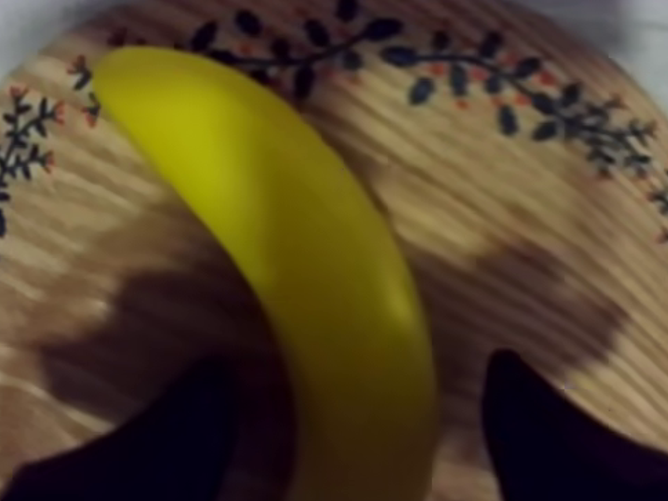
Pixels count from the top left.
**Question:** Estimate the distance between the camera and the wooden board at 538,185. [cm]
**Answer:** ~12.6 cm.

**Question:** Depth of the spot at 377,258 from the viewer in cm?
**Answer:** ~9.9 cm.

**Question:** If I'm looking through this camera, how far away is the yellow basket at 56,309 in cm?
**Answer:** No yellow basket visible.

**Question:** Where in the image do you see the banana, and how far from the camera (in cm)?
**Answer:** 315,268, 9.6 cm

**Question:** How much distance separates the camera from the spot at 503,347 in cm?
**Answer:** ~13.5 cm.

